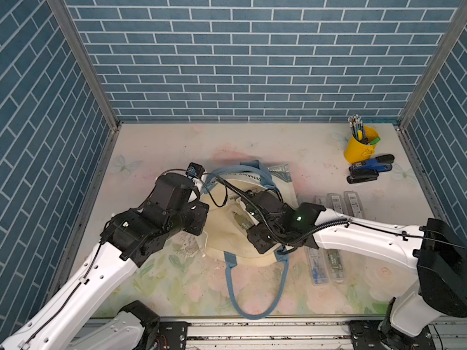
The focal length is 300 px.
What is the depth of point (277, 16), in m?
0.942
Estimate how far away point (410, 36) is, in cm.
99.7
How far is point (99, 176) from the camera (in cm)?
113.2
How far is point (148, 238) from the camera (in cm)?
49.0
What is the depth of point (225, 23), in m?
0.959
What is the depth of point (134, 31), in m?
0.982
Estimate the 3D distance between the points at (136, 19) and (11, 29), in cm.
32.9
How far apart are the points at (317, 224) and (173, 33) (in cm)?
76.0
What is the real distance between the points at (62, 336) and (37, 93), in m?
0.658
